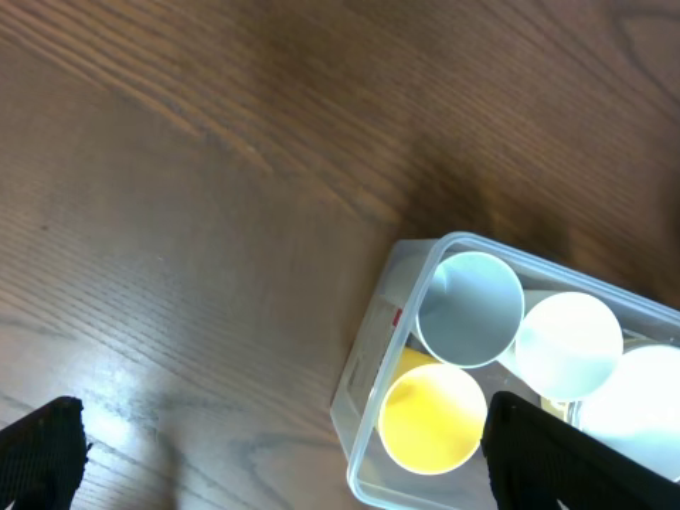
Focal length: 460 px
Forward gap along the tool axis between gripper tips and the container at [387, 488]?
142 mm.
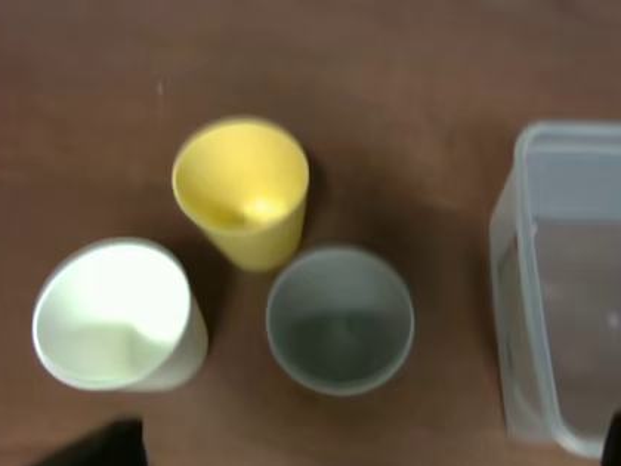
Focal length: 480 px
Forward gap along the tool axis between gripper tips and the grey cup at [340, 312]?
219 mm.
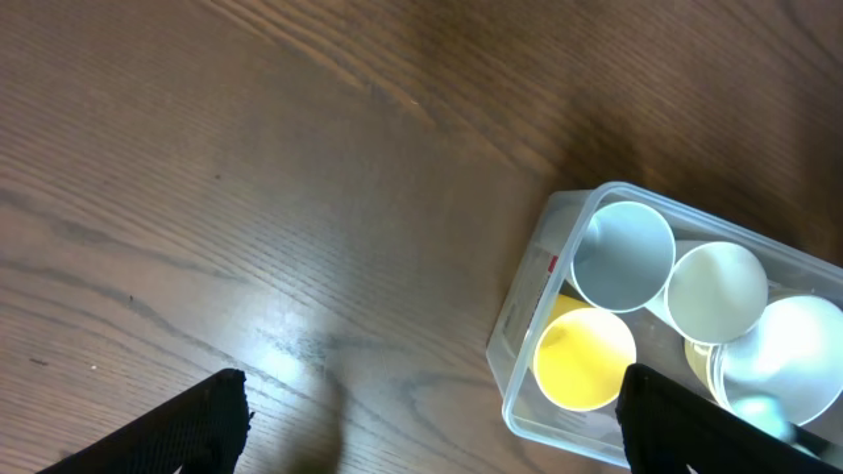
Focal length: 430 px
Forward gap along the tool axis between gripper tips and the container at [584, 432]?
163 mm.
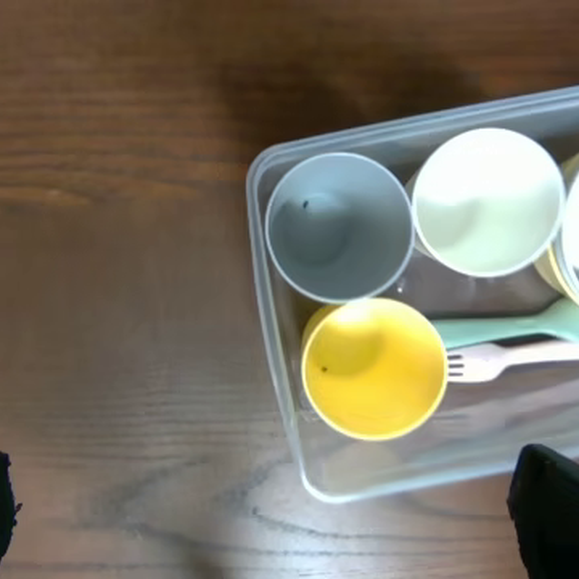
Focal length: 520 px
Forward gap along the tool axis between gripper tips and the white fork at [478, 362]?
232 mm.
